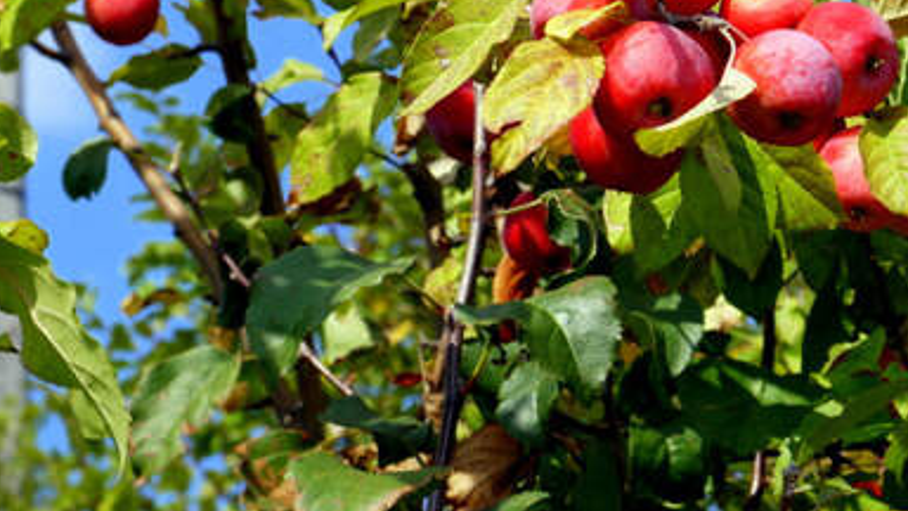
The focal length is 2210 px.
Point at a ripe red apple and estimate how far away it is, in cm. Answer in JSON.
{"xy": [651, 76], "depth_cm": 70.3}
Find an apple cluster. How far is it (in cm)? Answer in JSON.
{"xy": [691, 57], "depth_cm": 71.5}
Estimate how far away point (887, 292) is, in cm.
88.4
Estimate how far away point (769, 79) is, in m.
0.71
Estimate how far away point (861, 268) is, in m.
0.87
